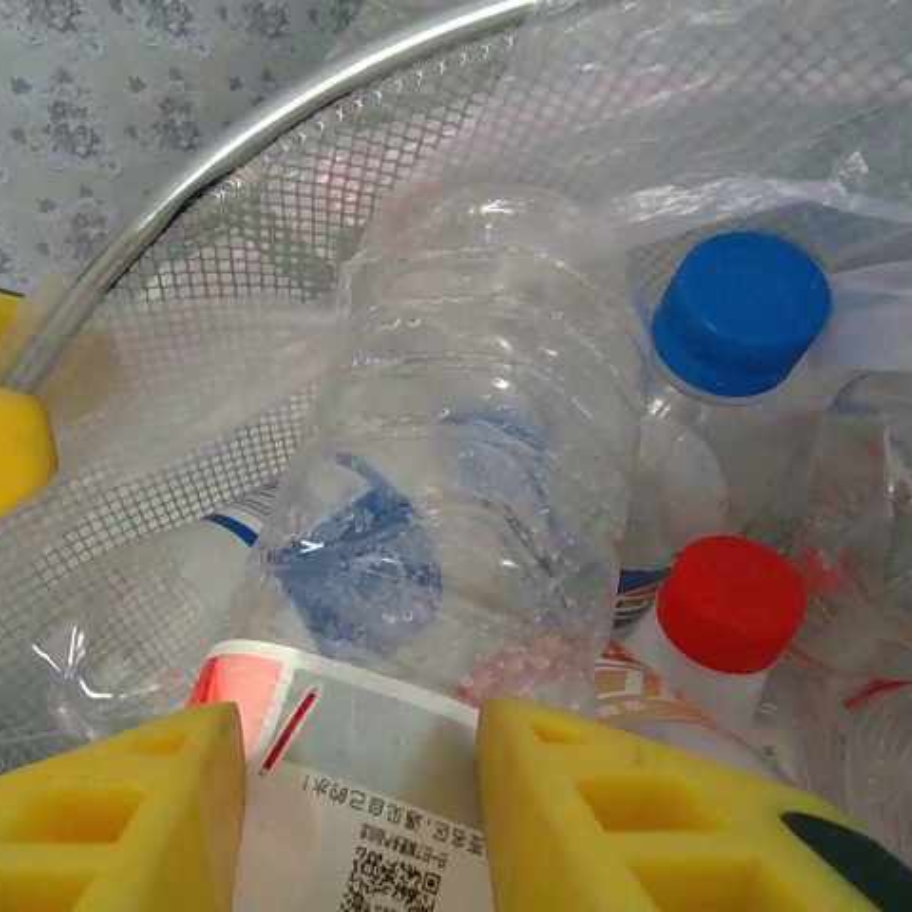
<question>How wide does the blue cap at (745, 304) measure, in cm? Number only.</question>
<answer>2.9</answer>
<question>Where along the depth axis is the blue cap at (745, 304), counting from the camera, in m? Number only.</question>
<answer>0.146</answer>
